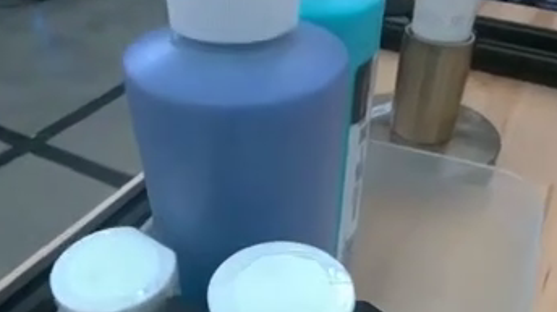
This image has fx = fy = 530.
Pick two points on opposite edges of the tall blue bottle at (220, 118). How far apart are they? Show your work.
Real span ≈ 4.4 cm
Endpoints: (134, 122), (344, 113)
Span in the image = sqrt((344 - 134)^2 + (122 - 113)^2) = 210 px
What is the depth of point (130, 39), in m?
2.52
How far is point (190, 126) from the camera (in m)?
0.10
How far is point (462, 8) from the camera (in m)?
0.26
